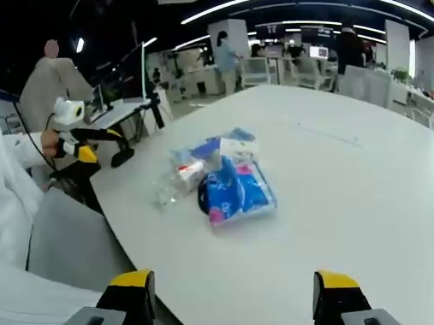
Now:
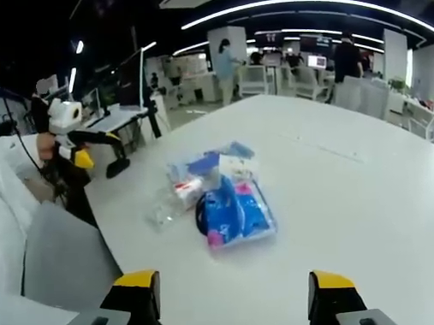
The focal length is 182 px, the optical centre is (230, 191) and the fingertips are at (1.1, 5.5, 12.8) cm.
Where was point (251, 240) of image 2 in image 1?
[251, 215]
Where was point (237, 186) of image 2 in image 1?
[238, 166]
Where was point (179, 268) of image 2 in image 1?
[181, 246]
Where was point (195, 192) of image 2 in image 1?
[197, 173]
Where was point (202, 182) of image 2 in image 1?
[204, 164]
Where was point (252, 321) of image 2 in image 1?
[252, 297]
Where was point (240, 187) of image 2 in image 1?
[241, 168]
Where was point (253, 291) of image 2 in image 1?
[253, 265]
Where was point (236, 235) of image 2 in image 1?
[236, 210]
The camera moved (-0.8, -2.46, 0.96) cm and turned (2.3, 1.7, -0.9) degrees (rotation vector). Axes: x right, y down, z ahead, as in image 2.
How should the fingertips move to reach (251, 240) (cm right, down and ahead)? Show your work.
Same point in image 1: (251, 215)
Lens distortion: too large to triangulate
Estimated depth: about 29.5 cm
Right of the camera: about 3.5 cm
Down from the camera: about 8.2 cm
Offset = (right, down, depth) - fingertips = (3.5, 8.2, 29.5) - (1.1, 5.5, 12.8) = (2.4, 2.7, 16.7) cm
Would closing now pinch that exact spot? no
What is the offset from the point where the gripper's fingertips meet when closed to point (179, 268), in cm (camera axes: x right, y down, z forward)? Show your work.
Same point in image 1: (181, 246)
Lens distortion: too large to triangulate
Estimated depth: about 26.7 cm
Right of the camera: about -8.2 cm
Down from the camera: about 12.6 cm
Offset = (right, down, depth) - fingertips = (-8.2, 12.6, 26.7) - (1.1, 5.5, 12.8) = (-9.3, 7.1, 13.9) cm
Would closing now pinch that exact spot? no
